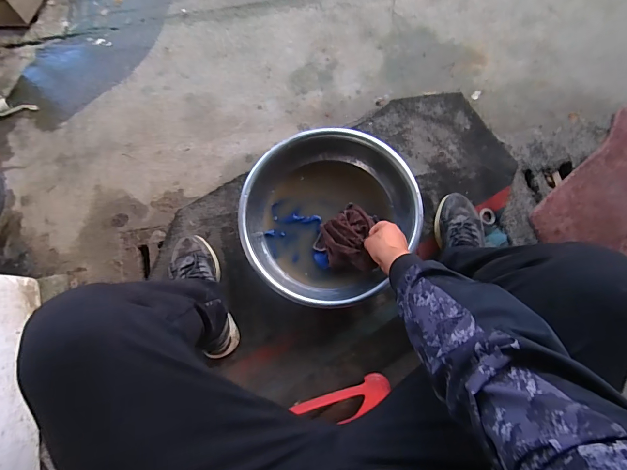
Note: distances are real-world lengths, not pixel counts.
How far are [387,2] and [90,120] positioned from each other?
927 mm

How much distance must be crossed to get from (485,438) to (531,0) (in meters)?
1.268

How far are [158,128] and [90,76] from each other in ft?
0.867

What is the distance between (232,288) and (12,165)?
661 mm

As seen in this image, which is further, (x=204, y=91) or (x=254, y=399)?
(x=204, y=91)

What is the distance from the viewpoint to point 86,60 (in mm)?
1059

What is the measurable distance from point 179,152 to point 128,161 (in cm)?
13.1

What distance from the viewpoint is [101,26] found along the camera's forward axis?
3.592ft

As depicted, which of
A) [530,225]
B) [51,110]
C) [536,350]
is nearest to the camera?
[536,350]

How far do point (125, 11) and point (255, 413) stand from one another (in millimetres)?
1220

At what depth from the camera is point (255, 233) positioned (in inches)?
34.21

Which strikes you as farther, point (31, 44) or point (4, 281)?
point (31, 44)

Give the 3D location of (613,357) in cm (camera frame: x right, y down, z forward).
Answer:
(30.5, 12.4, 35.3)

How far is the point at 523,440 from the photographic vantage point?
9.99 inches

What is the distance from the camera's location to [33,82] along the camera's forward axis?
1041mm

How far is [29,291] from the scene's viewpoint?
86.4cm

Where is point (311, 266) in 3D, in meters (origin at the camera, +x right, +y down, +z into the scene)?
(-0.002, 0.078, 0.892)

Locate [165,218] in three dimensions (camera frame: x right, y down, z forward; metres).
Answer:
(-0.383, -0.044, 0.965)

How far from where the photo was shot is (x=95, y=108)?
1.026 meters

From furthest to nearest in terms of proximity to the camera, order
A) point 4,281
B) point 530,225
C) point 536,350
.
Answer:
1. point 530,225
2. point 4,281
3. point 536,350

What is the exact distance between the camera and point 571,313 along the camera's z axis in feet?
1.187

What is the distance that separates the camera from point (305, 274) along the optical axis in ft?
2.911

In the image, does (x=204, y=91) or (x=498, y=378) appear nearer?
(x=498, y=378)
